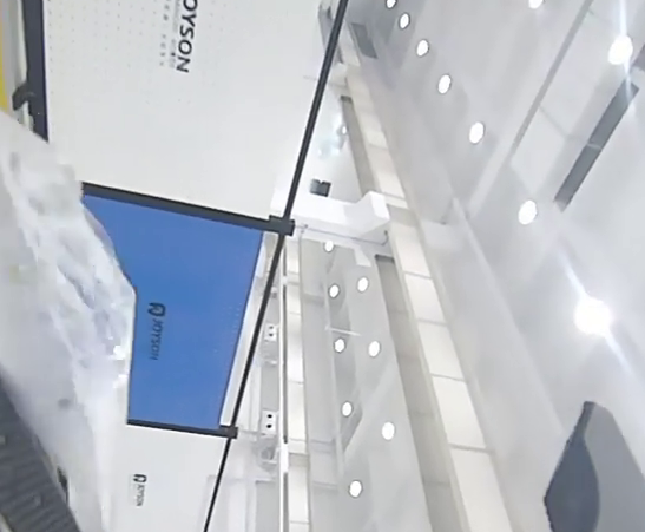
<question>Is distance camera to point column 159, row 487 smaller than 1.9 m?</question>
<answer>No</answer>
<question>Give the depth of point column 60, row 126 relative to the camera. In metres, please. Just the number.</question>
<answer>2.28</answer>
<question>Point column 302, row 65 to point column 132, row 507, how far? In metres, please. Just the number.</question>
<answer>3.05</answer>
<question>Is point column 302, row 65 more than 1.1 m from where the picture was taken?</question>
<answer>Yes</answer>
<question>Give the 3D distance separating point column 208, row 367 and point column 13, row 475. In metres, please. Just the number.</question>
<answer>3.00</answer>
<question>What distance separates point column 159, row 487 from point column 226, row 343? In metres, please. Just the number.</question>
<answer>1.39</answer>
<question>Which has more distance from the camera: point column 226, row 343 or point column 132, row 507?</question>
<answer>point column 132, row 507</answer>
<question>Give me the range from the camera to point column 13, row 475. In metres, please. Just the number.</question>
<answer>0.09</answer>
